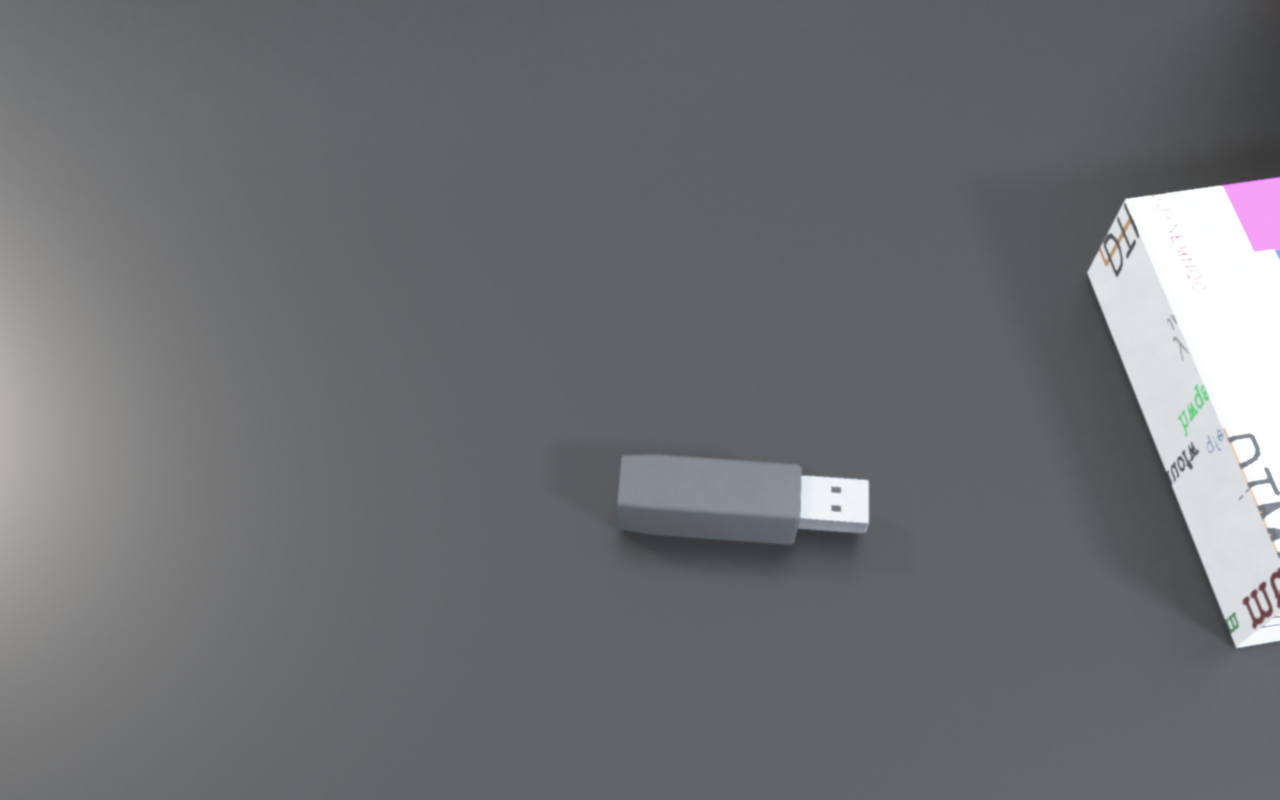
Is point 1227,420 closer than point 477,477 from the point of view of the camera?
Yes

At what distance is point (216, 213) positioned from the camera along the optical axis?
272 millimetres

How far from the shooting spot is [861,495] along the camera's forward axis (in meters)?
0.230

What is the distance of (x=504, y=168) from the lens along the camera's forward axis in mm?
277

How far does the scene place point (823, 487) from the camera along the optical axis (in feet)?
0.759

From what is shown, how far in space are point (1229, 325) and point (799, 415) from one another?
76mm

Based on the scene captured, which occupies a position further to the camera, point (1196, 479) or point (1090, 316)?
point (1090, 316)

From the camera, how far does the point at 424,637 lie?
229 millimetres

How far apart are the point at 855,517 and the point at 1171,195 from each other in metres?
0.084

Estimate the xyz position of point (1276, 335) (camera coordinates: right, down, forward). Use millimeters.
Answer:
(109, -11, 228)

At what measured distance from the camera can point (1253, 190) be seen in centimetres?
24.3

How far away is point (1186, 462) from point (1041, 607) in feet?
0.120

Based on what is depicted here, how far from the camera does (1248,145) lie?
0.280m

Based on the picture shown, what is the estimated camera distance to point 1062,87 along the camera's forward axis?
28.7cm

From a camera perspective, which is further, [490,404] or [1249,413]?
[490,404]

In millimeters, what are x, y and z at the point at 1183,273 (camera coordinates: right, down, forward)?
(95, -22, 234)

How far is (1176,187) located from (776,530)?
0.386 ft
